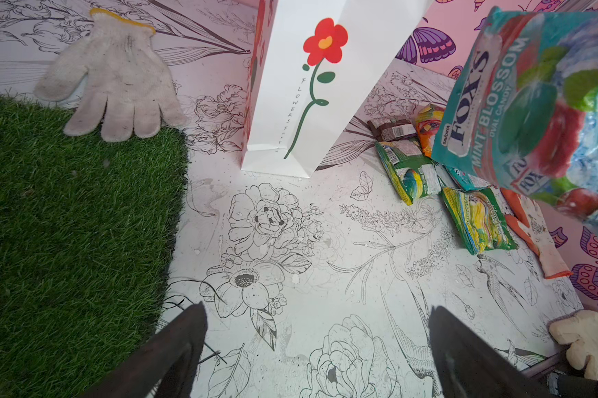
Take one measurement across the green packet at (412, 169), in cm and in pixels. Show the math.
Physical size: about 11.9 cm
Edges: (399, 140), (424, 196)
Apparent size = sqrt((424 - 399)^2 + (196 - 140)^2) = 61 px
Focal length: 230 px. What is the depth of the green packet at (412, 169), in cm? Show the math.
Distance = focal length * physical size / apparent size = 230 * 11.9 / 61 = 44.9 cm
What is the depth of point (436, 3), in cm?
58.6
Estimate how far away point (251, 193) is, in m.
0.336
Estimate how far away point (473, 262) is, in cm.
46.3
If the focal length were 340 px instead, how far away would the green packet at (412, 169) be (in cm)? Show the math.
Distance = focal length * physical size / apparent size = 340 * 11.9 / 61 = 66.3 cm
